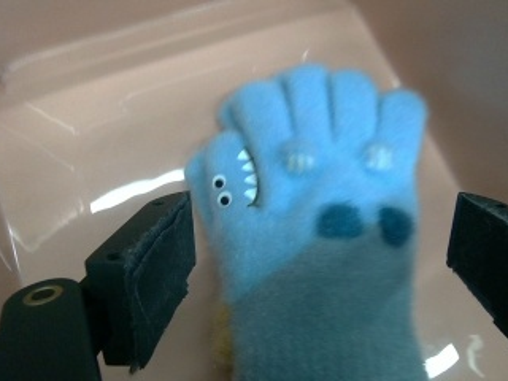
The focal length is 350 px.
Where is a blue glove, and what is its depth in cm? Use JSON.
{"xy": [316, 215], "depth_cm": 11.1}
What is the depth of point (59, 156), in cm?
13.9
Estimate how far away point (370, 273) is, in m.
0.100
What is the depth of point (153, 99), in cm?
15.0
